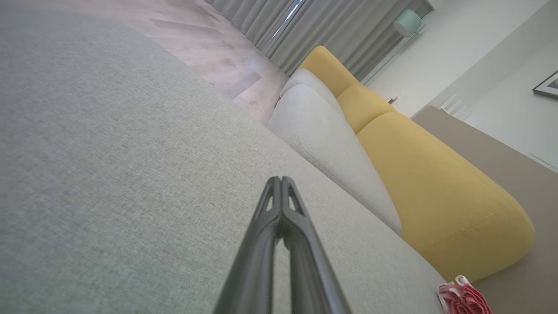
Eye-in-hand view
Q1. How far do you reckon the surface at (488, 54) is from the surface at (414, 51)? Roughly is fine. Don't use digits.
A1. Four feet.

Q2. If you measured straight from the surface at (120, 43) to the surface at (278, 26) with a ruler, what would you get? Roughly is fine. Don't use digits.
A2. Eleven feet.

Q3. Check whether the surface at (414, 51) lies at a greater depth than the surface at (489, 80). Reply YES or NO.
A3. YES.

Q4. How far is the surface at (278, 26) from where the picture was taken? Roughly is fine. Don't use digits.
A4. Ten feet.

